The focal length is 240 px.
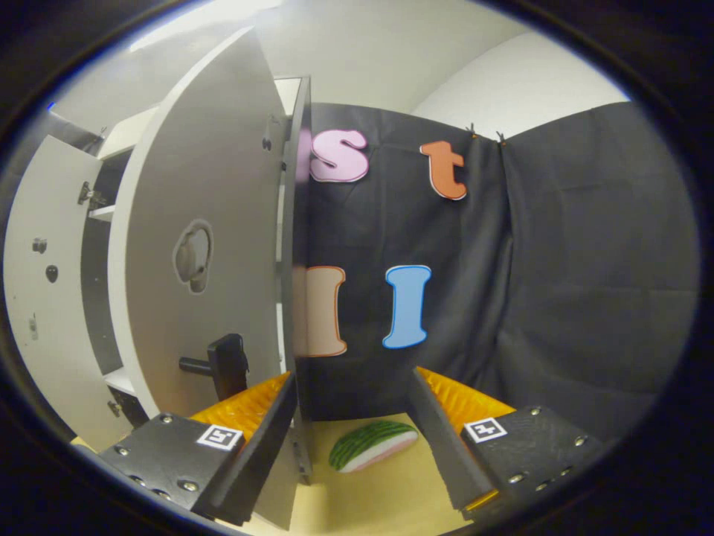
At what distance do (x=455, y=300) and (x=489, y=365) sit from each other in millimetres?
422

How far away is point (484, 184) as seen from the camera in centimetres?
81.6

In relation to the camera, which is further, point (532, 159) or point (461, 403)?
point (532, 159)

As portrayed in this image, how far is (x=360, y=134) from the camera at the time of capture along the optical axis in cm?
70.6

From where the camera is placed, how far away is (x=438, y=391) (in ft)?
0.360

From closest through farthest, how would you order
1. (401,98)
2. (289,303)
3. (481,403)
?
(481,403)
(289,303)
(401,98)

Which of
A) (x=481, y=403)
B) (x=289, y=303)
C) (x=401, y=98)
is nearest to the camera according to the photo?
(x=481, y=403)

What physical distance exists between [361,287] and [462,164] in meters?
0.678

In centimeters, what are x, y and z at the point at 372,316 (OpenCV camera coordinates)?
(4.9, 17.5, 73.7)

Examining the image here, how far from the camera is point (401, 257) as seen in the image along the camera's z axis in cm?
74.9

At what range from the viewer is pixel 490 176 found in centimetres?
82.4

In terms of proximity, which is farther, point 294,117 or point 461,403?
point 294,117

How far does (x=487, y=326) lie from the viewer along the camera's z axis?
2.729ft

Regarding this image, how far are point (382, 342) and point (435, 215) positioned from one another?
51.8 cm

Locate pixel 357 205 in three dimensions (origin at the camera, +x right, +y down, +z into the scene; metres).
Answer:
(0.002, -0.217, 0.711)

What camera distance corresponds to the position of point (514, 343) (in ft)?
2.493

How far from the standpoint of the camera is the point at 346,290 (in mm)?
715

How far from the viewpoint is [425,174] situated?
0.759m

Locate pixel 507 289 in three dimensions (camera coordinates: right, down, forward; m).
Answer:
(0.620, 0.097, 0.838)

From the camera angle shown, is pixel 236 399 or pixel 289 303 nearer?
pixel 236 399

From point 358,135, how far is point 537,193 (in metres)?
0.730

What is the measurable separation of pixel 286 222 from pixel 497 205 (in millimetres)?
868

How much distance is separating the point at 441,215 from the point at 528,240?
1.289 ft
